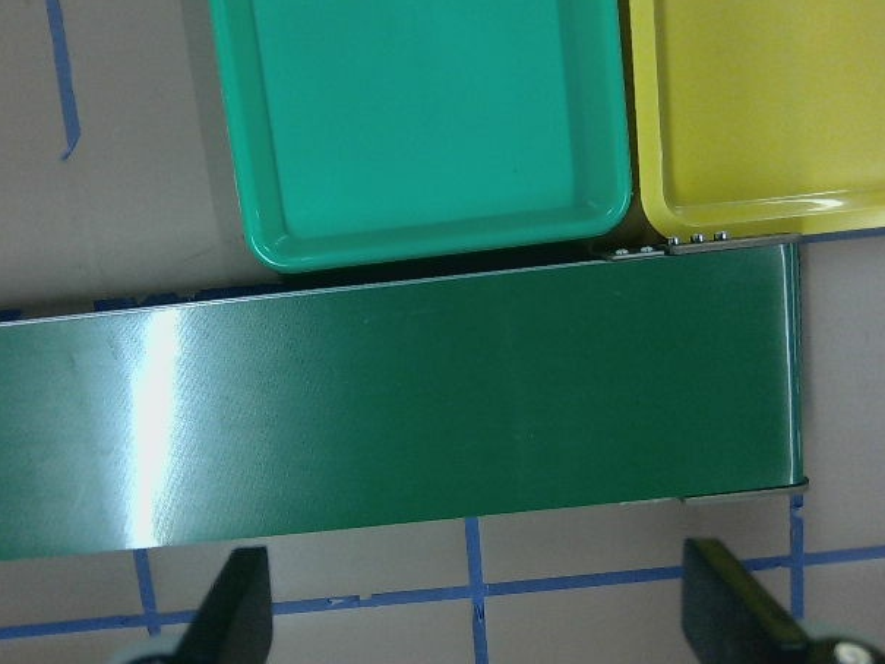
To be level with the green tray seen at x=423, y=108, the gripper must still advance 12.3 in.
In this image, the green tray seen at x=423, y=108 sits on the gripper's left.
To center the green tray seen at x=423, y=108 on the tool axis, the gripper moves 0.5 in left and 6.3 in up.
